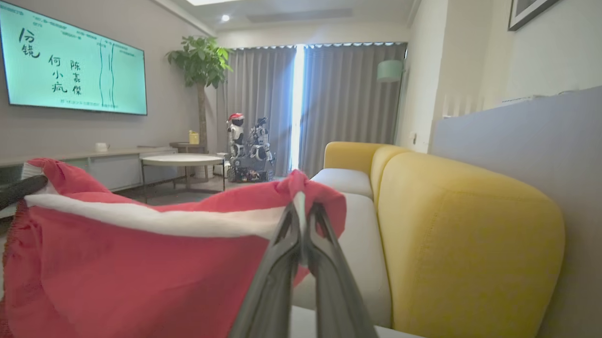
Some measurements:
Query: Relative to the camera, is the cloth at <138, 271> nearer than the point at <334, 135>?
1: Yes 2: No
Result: 1: Yes
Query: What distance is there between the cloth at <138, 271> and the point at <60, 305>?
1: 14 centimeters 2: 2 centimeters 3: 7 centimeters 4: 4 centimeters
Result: 3: 7 centimeters
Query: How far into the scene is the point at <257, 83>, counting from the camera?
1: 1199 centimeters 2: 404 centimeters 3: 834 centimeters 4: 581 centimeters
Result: 2: 404 centimeters
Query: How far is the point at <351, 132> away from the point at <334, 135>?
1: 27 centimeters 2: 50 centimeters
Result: 1: 27 centimeters
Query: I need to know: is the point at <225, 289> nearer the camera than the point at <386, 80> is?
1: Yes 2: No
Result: 1: Yes
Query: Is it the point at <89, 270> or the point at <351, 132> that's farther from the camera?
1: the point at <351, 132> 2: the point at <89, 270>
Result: 1: the point at <351, 132>
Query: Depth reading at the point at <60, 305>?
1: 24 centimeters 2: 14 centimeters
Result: 2: 14 centimeters
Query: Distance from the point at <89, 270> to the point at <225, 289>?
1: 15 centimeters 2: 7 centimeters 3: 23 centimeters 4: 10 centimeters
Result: 4: 10 centimeters
